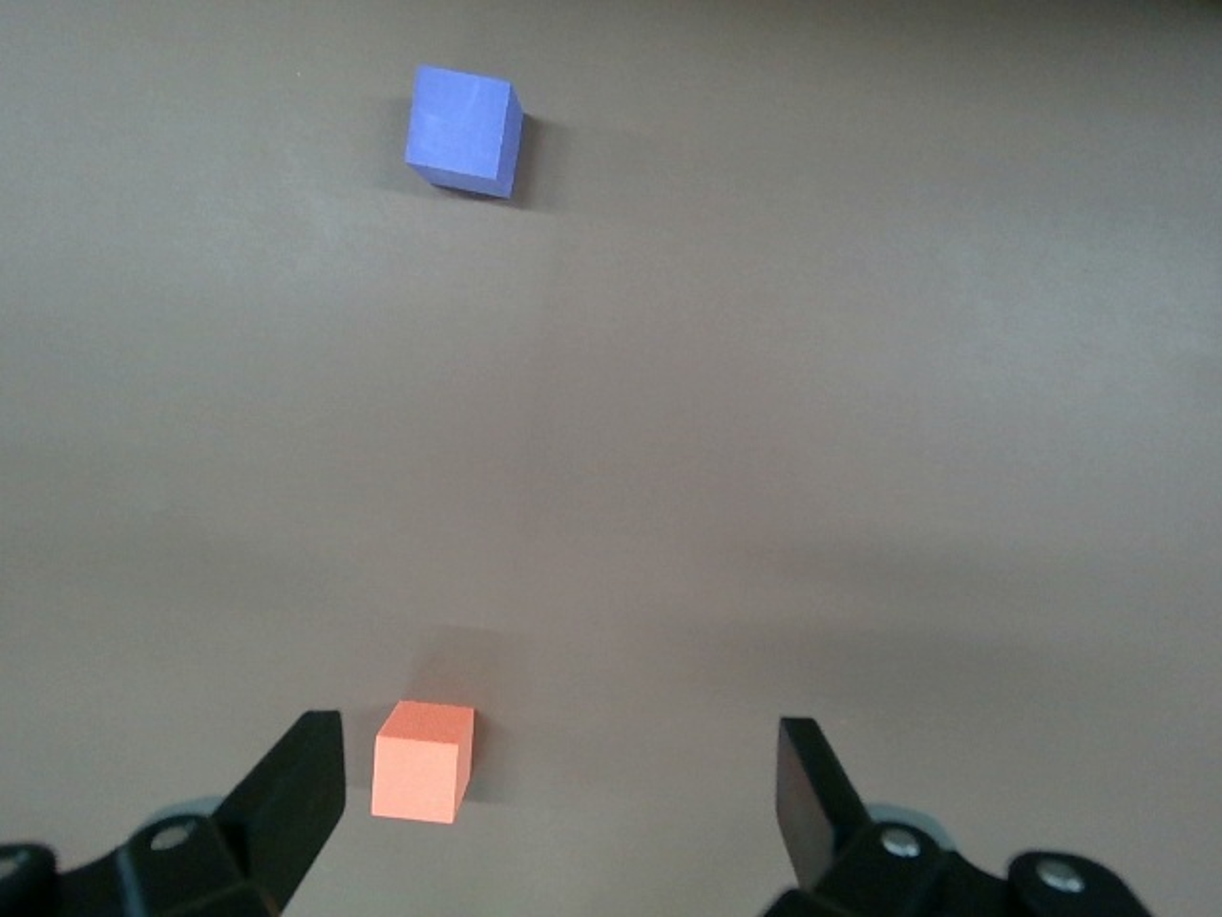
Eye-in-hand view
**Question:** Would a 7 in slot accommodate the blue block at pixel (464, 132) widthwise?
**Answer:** yes

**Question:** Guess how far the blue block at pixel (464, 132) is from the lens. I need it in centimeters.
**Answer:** 46.2

